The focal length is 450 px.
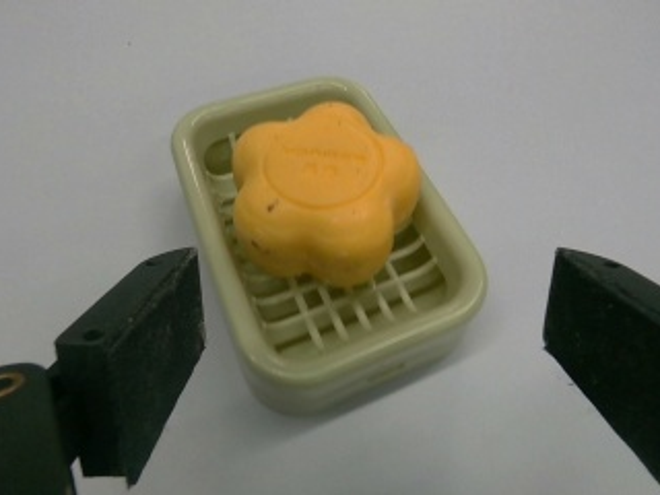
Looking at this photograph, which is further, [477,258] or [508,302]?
[508,302]

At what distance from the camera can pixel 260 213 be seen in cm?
13.3

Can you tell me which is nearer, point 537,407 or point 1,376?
point 1,376

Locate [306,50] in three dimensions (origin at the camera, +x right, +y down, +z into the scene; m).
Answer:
(-0.014, -0.113, 0.255)

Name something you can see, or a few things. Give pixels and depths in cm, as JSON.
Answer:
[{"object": "orange soap", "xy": [326, 190], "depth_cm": 13.7}, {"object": "pale green soap dish", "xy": [450, 304], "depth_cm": 14.2}]

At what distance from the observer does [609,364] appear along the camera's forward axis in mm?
80

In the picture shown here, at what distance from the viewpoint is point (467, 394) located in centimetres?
15.9

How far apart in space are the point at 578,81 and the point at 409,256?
0.172 m

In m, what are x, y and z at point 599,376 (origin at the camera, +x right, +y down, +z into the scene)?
(0.049, 0.024, 0.082)

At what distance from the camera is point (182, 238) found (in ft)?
0.610

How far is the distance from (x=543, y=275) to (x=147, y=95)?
0.682ft

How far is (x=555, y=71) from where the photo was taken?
25.8 cm

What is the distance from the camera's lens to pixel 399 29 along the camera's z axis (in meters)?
0.270

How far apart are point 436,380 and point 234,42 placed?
0.695ft

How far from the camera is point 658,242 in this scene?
19.8cm

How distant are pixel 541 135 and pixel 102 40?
0.244m

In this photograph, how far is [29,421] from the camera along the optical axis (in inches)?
2.20

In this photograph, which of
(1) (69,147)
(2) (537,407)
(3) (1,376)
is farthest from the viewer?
(1) (69,147)
